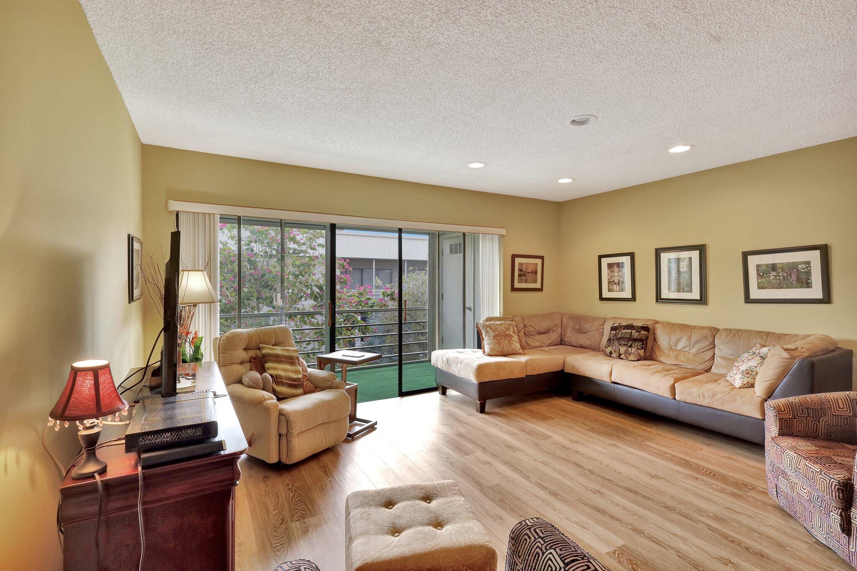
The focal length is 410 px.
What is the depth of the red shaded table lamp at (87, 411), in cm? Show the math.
Edge pixels: (111, 374), (72, 477)
Real size ≈ 32.4 cm
Size in the image = √((111 − 72)² + (477 − 374)²) = 110 px
Depth = focal length × real size ÷ size in the image = 410 × 32.4 ÷ 110 = 120.8 cm
